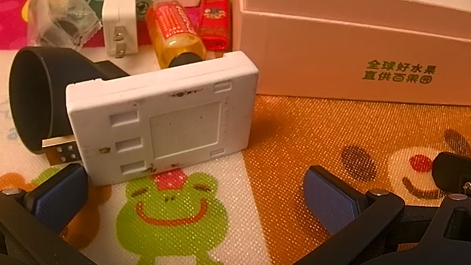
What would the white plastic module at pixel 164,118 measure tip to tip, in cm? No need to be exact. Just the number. 8
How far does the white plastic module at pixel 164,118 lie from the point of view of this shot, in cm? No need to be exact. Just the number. 14
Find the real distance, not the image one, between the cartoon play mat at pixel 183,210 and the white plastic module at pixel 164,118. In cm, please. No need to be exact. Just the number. 4
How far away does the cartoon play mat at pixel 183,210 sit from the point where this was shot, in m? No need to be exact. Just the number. 0.15
